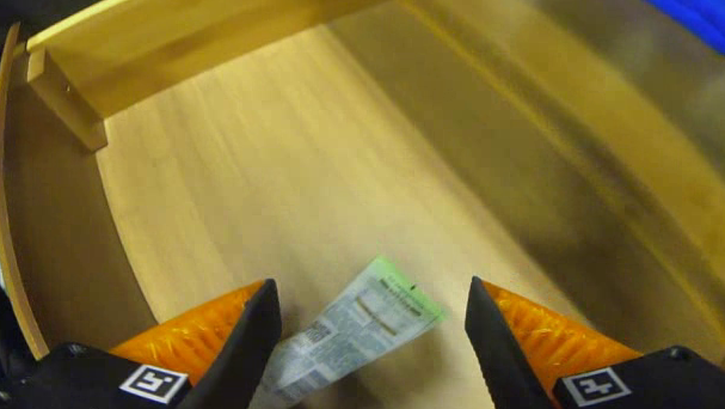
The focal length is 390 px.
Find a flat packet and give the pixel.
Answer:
(352, 335)

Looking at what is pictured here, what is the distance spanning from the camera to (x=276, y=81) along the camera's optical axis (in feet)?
0.868

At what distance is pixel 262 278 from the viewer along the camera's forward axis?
211mm

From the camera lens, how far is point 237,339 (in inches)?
4.26

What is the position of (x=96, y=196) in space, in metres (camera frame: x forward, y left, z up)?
(0.205, 0.166, -0.003)

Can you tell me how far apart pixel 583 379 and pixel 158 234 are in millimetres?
224

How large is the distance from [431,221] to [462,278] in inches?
1.70

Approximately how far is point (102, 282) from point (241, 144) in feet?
0.440

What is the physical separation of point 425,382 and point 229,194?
16.7 cm

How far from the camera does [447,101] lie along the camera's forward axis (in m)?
0.272

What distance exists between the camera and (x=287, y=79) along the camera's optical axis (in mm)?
267

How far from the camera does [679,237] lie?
117 millimetres

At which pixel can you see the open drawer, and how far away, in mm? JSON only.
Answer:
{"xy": [234, 156], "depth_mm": 239}

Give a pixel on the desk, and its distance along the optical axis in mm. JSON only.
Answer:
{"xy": [626, 96], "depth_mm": 142}

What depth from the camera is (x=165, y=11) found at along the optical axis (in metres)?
0.198

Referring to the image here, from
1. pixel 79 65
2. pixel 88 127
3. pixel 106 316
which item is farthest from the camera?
pixel 88 127

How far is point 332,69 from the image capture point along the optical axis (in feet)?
0.901

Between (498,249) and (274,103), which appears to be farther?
(274,103)

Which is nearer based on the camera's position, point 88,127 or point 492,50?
point 492,50

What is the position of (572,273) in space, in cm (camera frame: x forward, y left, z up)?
(22.0, -13.0, -5.5)
